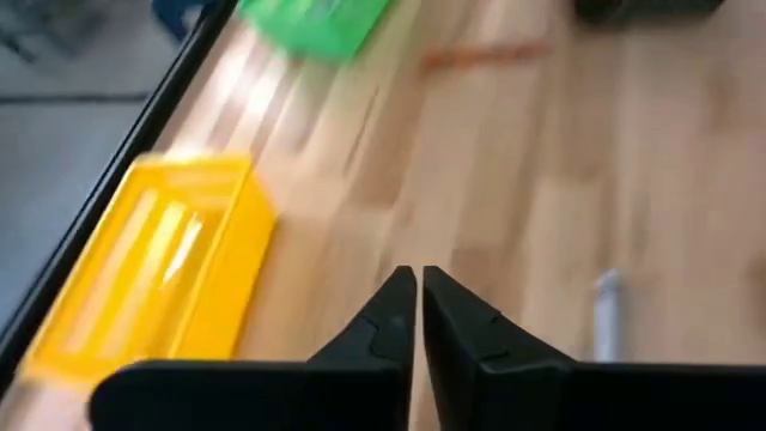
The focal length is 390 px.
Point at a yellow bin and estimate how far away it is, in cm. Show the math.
Pixel: (152, 299)
Endpoints: (88, 241), (241, 322)
Apparent size = sqrt((241 - 88)^2 + (322 - 241)^2) = 173 px
Real size ≈ 11.9 cm
Depth = focal length * real size / apparent size = 390 * 11.9 / 173 = 26.8 cm
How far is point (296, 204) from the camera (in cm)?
29.4
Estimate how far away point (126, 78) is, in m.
2.355
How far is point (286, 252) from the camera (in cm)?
27.7
